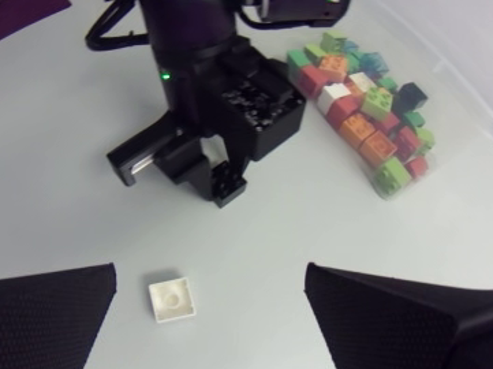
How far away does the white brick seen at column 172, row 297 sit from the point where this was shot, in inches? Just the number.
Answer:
9.3
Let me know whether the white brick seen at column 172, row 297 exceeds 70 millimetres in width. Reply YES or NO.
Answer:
NO
